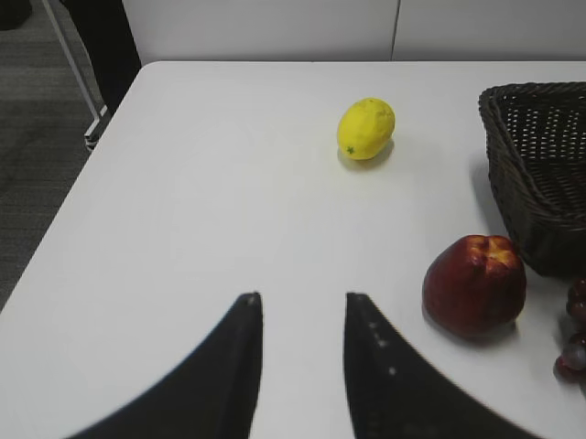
Input: How wide does the red apple near (475, 285) measure? [inches] No need to be exact. Don't use digits.
Output: Three inches
